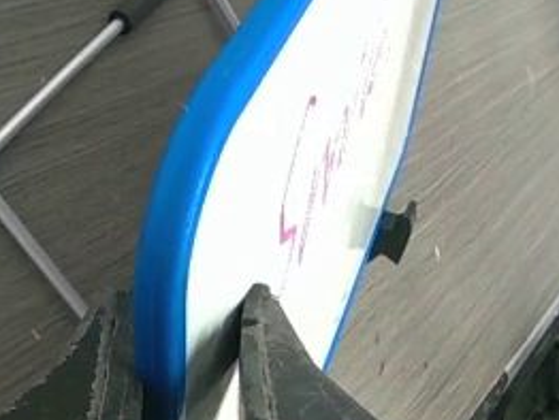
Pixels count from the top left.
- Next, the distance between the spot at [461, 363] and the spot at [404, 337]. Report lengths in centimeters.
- 6.9 centimetres
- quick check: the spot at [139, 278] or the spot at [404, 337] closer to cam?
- the spot at [139, 278]
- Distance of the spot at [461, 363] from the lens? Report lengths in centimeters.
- 50.3 centimetres
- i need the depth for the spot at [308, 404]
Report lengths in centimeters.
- 9.4 centimetres
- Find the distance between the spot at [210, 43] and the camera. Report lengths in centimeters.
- 35.6 centimetres
